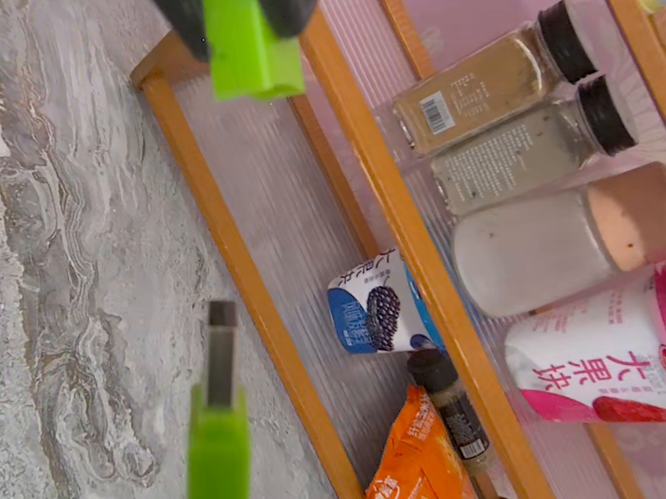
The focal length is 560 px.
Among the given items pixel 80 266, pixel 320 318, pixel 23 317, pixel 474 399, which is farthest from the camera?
pixel 320 318

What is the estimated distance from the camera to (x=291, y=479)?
43.0 centimetres

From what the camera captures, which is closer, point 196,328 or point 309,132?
point 196,328

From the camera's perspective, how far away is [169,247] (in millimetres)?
398

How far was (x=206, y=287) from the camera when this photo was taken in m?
0.415

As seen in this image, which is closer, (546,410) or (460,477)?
(546,410)

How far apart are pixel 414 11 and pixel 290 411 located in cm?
34.1

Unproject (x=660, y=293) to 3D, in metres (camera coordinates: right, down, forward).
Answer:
(0.162, 0.020, 0.334)

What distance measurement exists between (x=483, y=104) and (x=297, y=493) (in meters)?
0.286

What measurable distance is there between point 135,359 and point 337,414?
0.610 feet

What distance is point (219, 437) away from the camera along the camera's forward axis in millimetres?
75

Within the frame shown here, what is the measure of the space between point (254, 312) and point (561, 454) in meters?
0.218

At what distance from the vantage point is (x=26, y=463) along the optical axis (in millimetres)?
278

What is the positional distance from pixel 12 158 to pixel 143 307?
125 mm

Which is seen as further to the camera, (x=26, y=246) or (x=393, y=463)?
(x=393, y=463)

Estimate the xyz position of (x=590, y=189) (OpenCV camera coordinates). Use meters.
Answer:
(0.135, -0.031, 0.345)

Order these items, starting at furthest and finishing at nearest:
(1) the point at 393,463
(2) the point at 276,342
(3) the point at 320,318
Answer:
(3) the point at 320,318 → (1) the point at 393,463 → (2) the point at 276,342

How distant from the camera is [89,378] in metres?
0.320

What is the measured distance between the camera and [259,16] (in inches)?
2.89

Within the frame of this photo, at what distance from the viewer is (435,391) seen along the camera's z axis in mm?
535

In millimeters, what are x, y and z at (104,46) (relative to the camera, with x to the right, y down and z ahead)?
(-177, -147, 401)

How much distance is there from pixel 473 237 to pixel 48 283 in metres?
0.265

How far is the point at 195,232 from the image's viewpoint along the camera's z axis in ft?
1.388
